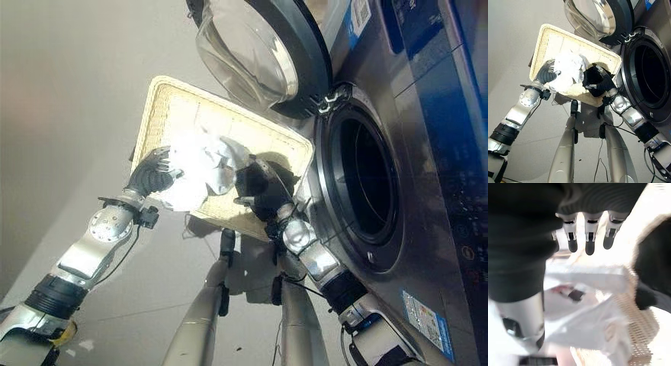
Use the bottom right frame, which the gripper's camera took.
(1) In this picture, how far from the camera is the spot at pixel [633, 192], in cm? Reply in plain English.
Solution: Looks like 7.5 centimeters.
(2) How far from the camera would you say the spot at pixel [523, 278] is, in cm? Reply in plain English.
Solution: I'd estimate 6.5 centimeters.
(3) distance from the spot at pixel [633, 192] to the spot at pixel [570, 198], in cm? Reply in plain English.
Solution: 3.9 centimeters
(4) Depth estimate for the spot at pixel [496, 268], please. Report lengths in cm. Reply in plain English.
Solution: 5.5 centimeters or so.
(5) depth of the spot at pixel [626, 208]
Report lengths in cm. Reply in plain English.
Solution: Somewhere near 9.0 centimeters.
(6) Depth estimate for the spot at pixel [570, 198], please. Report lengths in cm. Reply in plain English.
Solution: About 6.4 centimeters from the camera.
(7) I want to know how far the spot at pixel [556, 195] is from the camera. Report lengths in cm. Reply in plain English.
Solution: Roughly 5.1 centimeters.
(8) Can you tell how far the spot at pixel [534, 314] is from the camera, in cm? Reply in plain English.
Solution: 8.2 centimeters, roughly.
